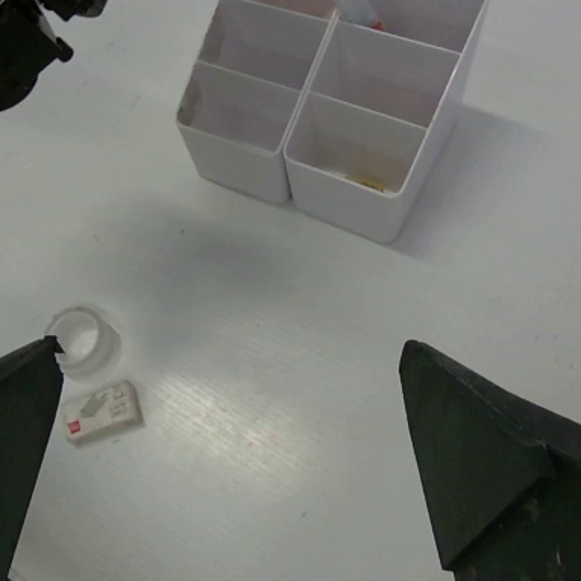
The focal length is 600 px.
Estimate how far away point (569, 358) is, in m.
0.413
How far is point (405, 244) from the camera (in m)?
0.470
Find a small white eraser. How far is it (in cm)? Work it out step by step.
Pixel: (108, 411)
Opposite edges: (65, 424), (137, 400)
Size in pixels = sqrt((137 - 65)^2 + (424 - 400)^2) = 76 px
Actual size: about 5.6 cm
Distance from the camera = focal length * actual size / size in pixels = 600 * 5.6 / 76 = 44.2 cm
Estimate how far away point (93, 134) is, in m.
0.568
